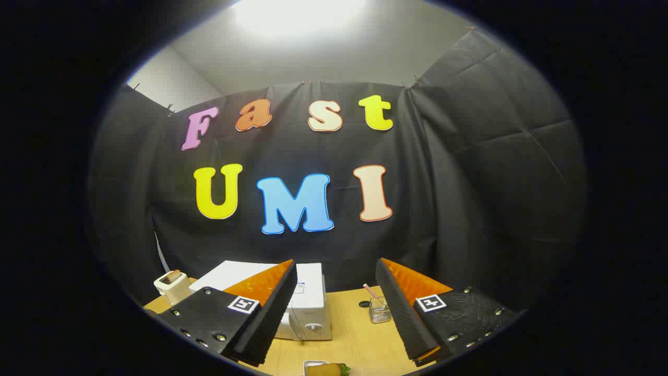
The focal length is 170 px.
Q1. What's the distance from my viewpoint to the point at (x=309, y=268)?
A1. Maybe 54.6 centimetres.

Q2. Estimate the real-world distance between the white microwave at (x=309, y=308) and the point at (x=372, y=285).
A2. Around 56.5 centimetres.

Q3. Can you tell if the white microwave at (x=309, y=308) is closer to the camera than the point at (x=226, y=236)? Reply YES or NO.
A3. YES

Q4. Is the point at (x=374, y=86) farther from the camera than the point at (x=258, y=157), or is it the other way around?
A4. The point at (x=374, y=86).

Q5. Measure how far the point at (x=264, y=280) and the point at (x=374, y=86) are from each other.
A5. They're about 118.5 centimetres apart.

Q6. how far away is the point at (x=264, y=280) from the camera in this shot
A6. Roughly 10.4 centimetres.

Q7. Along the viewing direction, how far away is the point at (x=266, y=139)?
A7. 76.2 centimetres, roughly.

